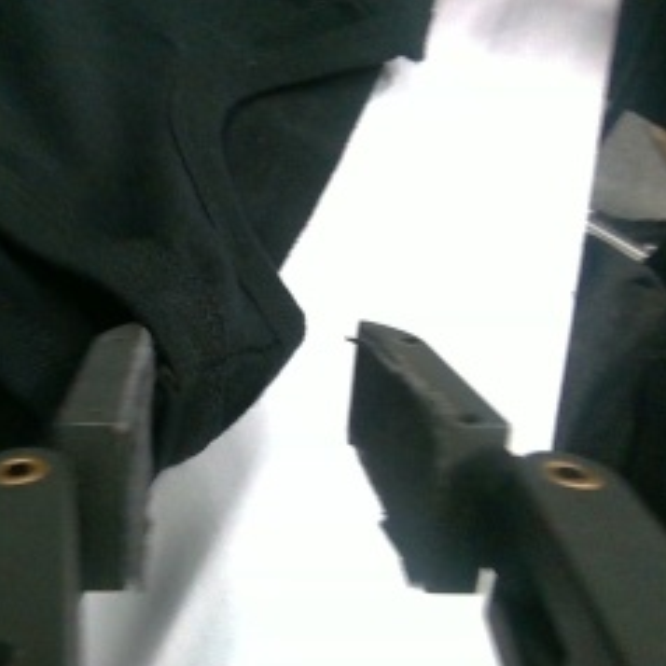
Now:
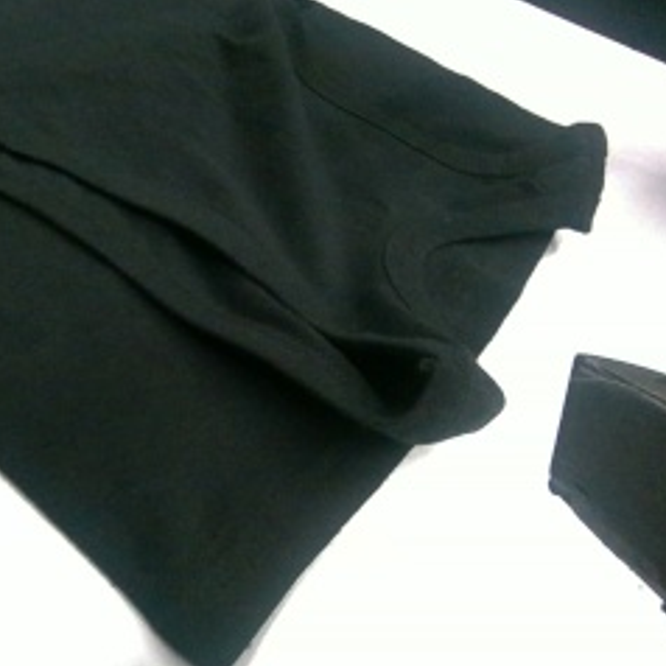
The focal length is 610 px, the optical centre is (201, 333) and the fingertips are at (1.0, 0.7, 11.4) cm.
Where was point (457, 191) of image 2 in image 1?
[264, 21]
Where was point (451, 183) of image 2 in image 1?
[257, 10]
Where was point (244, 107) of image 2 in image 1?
out of view
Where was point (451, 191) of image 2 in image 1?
[258, 22]
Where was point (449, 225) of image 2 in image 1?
[254, 69]
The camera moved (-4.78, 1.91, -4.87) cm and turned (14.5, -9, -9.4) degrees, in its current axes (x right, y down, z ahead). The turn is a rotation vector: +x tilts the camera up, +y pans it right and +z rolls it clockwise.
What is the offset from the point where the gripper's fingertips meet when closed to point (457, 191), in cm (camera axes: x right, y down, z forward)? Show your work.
In image 1: (264, 21)
Lens distortion: small
Corrected for the turn = (264, 21) rotated by (-14.5, 9, 9.4) degrees = (389, 210)
Parallax in x = 389 - 457 = -68 px
Pixels from centre = 389 - 201 = 188 px
Depth = (focal length * move right - pixels from centre * move ahead) / parallax = (610 * (-4.78) - 188 * (-4.87)) / (-68) = (-2915.8 - (-915.56)) / (-68) = -2000.24 / (-68) = 29.4 cm
Right of the camera = (x - centre x) * depth / focal length = (457 - 201) * 29.4 / 610 = 12.3 cm
Down from the camera = (y - centre y) * depth / focal length = (191 - 333) * 29.4 / 610 = -6.8 cm
Offset = (right, down, depth) - fingertips = (12.3, -6.8, 29.4) - (1.0, 0.7, 11.4) = (11.3, -7.5, 18.0) cm
Between the fingers? no
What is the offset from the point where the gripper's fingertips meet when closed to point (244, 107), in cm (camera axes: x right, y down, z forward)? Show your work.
In image 1: out of view, so can't triangulate
Depth: about 29.9 cm
Right of the camera = (x - centre x) * depth / focal length = (244 - 201) * 29.9 / 610 = 2.1 cm
Down from the camera = (y - centre y) * depth / focal length = (107 - 333) * 29.9 / 610 = -11.1 cm
Offset = (right, down, depth) - fingertips = (2.1, -11.1, 29.9) - (1.0, 0.7, 11.4) = (1.1, -11.8, 18.5) cm
Between the fingers? no
